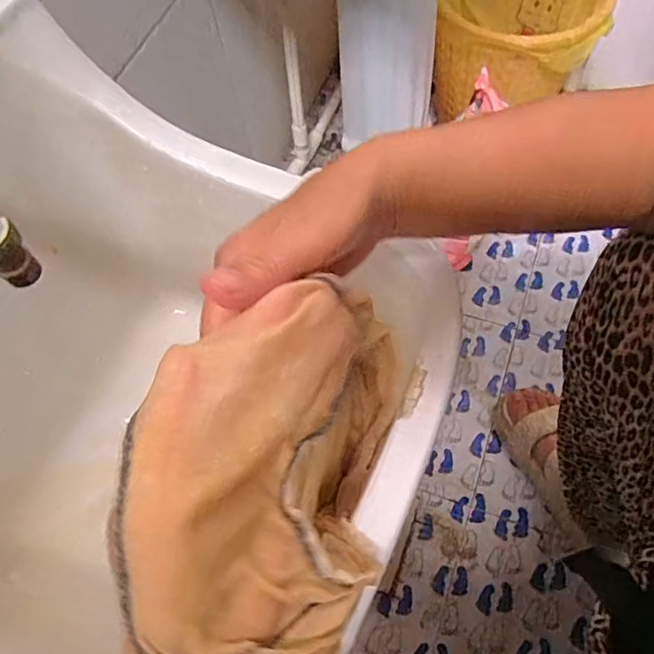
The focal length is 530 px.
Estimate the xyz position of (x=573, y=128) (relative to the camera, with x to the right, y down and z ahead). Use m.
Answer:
(0.138, -0.110, 0.304)

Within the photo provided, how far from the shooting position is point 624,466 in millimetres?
423

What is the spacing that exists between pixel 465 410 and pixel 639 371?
436mm

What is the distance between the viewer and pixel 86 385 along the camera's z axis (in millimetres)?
506

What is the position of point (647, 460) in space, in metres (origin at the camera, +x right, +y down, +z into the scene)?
(0.249, 0.104, 0.397)

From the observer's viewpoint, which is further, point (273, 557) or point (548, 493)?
point (548, 493)

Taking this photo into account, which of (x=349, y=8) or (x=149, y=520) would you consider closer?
(x=149, y=520)

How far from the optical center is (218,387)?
20.0 centimetres

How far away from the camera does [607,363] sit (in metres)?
0.393

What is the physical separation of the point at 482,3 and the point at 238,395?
1.006 meters

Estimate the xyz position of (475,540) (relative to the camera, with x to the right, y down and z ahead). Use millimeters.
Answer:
(206, 296, 706)

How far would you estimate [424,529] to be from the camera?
71.5 centimetres

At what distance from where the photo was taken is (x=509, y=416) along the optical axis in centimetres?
75.2

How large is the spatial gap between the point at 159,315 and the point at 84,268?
88 mm

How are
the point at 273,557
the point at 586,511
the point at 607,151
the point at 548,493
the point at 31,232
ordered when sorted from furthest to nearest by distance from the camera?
the point at 548,493, the point at 586,511, the point at 31,232, the point at 607,151, the point at 273,557

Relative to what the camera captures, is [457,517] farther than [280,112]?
No

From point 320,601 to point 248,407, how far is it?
106 mm

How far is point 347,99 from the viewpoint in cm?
83.4

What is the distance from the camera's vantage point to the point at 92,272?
0.485 metres

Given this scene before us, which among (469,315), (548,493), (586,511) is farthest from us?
(469,315)

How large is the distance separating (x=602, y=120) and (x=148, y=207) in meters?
0.350

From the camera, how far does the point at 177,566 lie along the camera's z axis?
175 millimetres

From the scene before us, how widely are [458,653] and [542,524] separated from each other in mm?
205
